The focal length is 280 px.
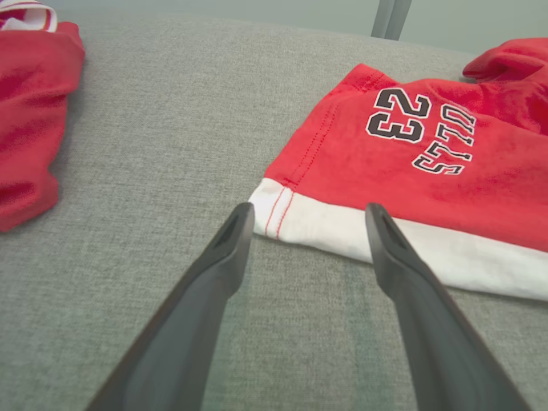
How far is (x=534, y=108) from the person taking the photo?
152mm

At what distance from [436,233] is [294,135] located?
9.2cm

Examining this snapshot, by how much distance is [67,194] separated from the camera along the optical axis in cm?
14.0

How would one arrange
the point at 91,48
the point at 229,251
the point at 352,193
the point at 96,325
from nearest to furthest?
the point at 229,251, the point at 96,325, the point at 352,193, the point at 91,48

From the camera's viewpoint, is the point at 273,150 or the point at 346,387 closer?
the point at 346,387

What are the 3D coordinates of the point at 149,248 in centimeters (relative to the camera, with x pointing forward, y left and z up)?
(12.5, 5.3, -1.8)

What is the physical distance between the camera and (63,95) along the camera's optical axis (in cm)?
16.1

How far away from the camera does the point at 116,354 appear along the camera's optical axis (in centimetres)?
10.4

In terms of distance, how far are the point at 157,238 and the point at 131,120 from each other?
0.087 m

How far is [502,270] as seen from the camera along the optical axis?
11.4 cm

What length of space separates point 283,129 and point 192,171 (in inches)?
2.43

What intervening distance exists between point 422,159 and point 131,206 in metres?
0.149

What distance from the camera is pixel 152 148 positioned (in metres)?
0.159

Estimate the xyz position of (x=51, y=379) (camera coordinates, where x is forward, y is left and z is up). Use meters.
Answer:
(0.100, 0.076, -0.059)

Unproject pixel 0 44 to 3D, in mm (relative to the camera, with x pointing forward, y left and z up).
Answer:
(149, 144, 85)

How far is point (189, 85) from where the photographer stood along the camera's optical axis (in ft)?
0.655

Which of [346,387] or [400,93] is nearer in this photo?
[346,387]

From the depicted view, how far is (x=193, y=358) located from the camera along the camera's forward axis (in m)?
0.065

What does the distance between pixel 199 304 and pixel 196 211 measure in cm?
7.1

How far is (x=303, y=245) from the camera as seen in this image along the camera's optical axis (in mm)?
127

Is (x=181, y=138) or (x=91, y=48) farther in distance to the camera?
(x=91, y=48)

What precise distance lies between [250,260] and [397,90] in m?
0.133

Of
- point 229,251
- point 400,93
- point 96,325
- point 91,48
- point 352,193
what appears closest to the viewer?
point 229,251
